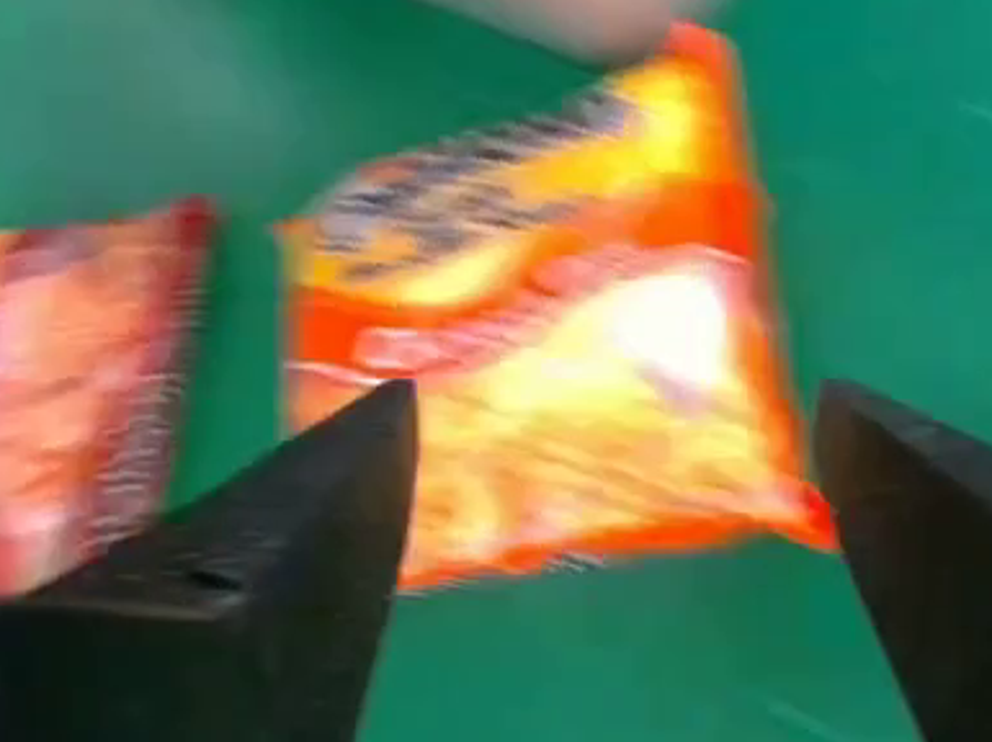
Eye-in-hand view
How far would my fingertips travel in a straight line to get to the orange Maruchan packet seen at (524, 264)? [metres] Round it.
0.08 metres
